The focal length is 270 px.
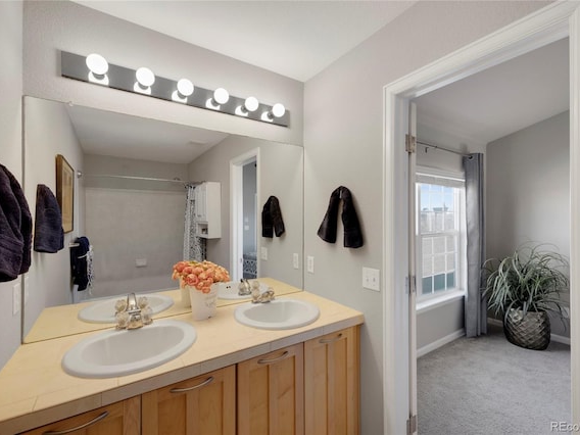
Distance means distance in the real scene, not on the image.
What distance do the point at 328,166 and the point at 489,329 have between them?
3.34 meters

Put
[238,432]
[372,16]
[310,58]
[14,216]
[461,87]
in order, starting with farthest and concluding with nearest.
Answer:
1. [461,87]
2. [310,58]
3. [372,16]
4. [238,432]
5. [14,216]

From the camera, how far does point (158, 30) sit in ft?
4.92

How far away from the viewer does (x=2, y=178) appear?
2.81 ft

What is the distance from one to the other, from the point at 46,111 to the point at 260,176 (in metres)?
1.19

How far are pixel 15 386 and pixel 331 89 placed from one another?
2.08m

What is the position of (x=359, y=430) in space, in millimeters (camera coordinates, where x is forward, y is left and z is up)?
(1605, -415, -1263)

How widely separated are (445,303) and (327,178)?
231 centimetres

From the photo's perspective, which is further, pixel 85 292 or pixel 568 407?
pixel 568 407

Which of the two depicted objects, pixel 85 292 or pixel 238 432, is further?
pixel 85 292

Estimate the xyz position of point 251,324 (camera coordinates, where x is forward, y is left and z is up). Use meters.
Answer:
(1.40, 0.20, -0.55)

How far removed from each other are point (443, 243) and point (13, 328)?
3.67m

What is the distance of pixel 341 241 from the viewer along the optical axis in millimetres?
1754

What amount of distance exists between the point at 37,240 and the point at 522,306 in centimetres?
418

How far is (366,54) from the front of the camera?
1588 mm

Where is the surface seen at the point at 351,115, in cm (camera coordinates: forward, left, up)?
(168, -38, 63)

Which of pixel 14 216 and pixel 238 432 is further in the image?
pixel 238 432

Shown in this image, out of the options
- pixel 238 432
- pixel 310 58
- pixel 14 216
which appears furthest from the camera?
pixel 310 58

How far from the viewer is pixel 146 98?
4.92ft

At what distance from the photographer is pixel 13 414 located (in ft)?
2.57

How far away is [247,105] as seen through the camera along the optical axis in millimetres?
1787

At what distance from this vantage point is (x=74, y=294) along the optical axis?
1414mm

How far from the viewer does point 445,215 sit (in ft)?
10.8
